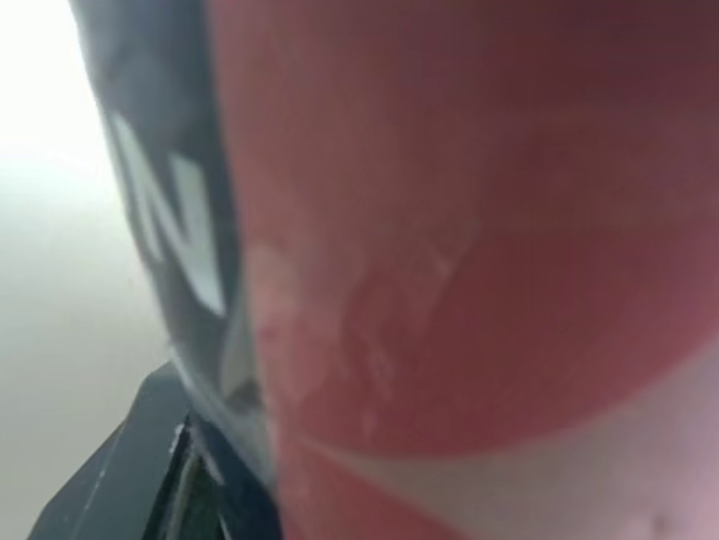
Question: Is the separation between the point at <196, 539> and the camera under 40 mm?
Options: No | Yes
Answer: No

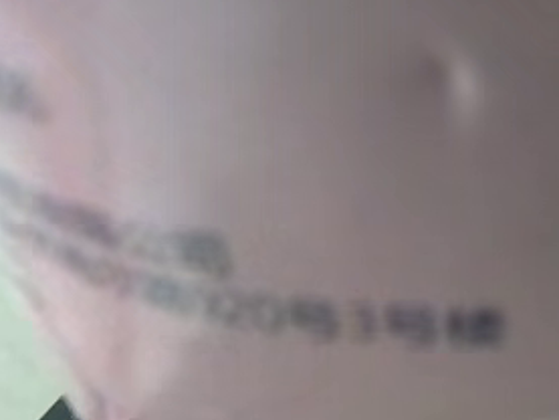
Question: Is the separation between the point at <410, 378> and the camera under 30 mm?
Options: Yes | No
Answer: No

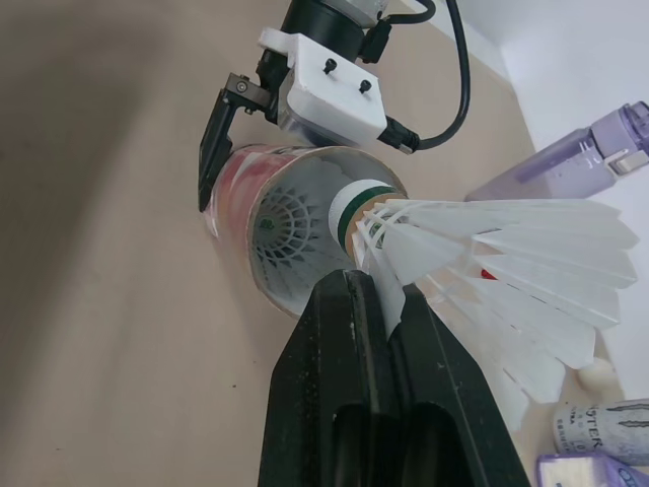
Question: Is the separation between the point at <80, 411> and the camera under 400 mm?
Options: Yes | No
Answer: Yes

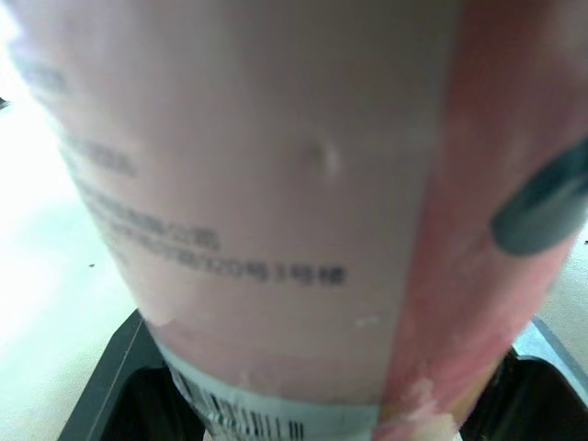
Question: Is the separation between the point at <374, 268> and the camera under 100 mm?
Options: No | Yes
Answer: Yes

